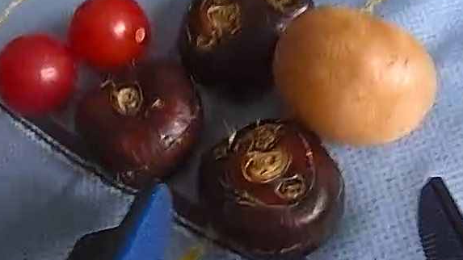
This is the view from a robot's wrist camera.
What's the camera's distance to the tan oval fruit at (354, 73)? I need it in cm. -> 12.4 centimeters
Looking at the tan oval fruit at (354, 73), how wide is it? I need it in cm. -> 4.5 centimeters
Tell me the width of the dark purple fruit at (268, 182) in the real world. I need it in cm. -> 3.9 centimeters
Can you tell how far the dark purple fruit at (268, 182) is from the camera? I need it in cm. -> 12.5 centimeters
